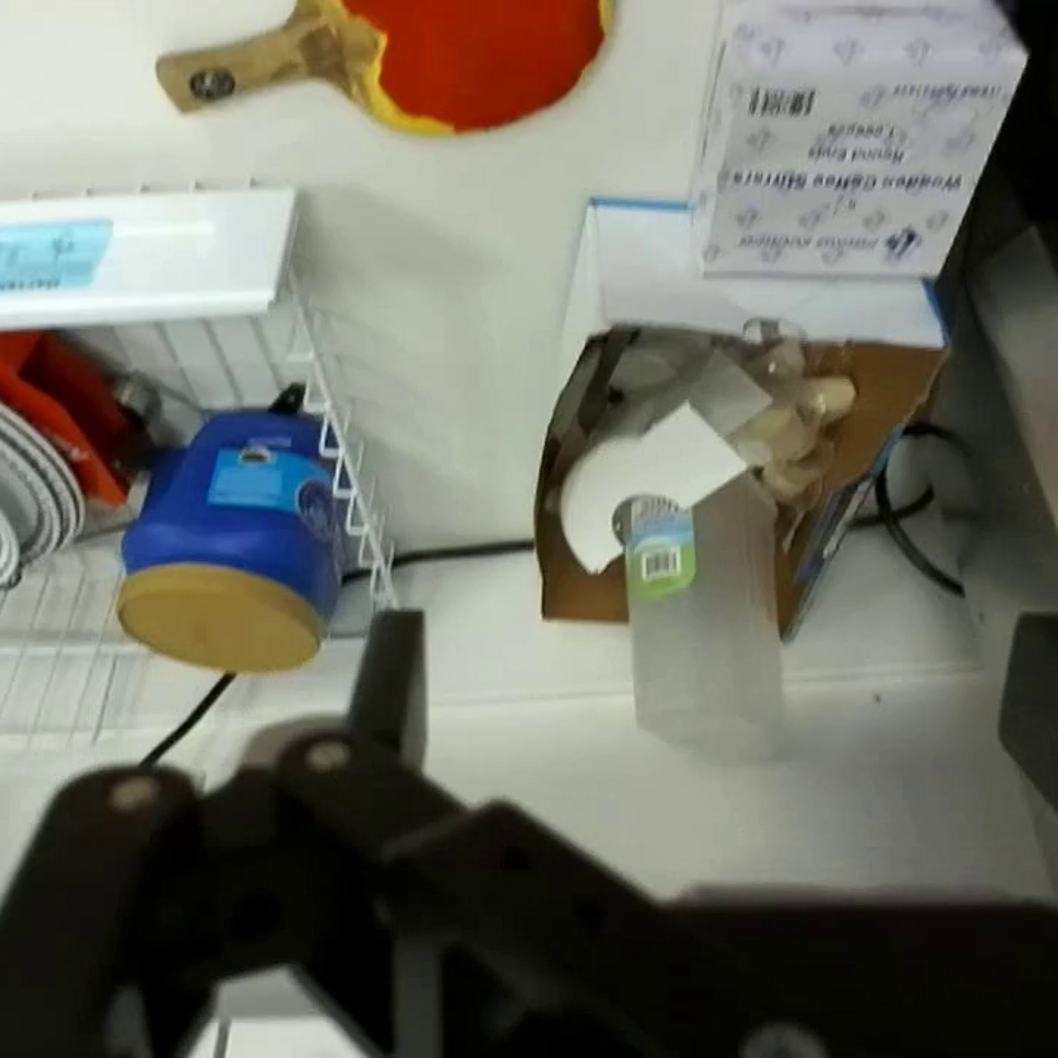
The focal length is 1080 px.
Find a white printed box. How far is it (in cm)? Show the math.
Pixel: (858, 100)
Endpoints: (704, 138), (994, 138)
Apparent size = 994 - 704 = 290 px
Actual size ~ 15.6 cm
Distance from the camera = focal length * actual size / apparent size = 1080 * 15.6 / 290 = 58.1 cm
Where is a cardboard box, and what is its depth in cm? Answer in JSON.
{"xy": [864, 321], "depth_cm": 65.5}
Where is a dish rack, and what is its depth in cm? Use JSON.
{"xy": [9, 666], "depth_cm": 101.1}
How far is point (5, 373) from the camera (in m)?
0.696
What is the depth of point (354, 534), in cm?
86.4
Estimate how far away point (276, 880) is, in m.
0.113
